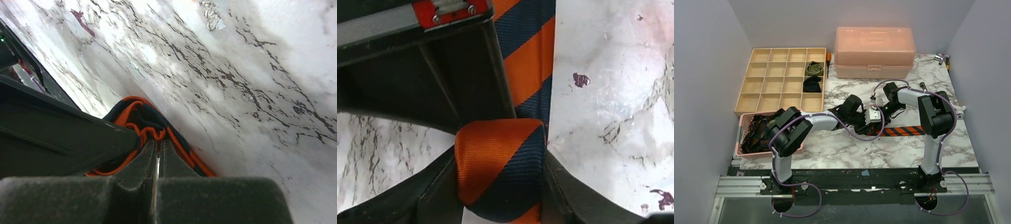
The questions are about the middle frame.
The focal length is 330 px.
How far am I from the small roll near (500, 172), measured at the fingertips (inches)? -> approx 0.9 in
